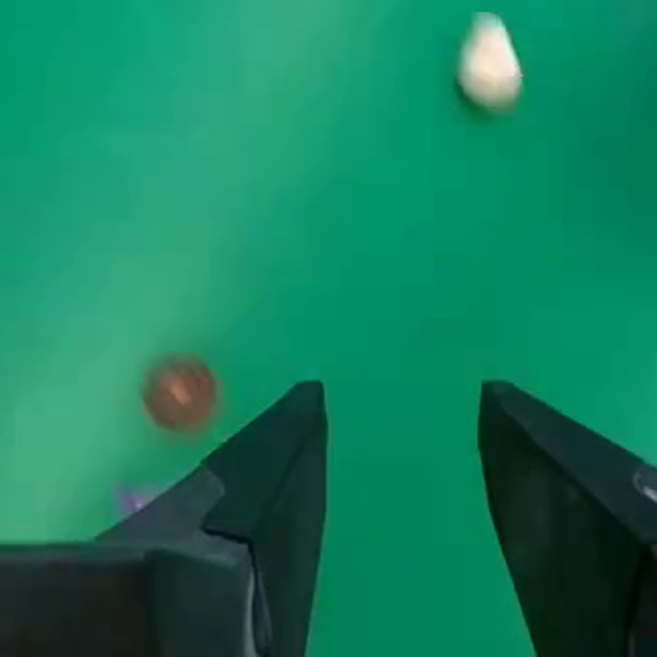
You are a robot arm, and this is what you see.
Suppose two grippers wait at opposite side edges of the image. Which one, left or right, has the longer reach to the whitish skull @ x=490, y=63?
left

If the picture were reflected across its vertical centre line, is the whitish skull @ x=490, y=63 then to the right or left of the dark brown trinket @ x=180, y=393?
left

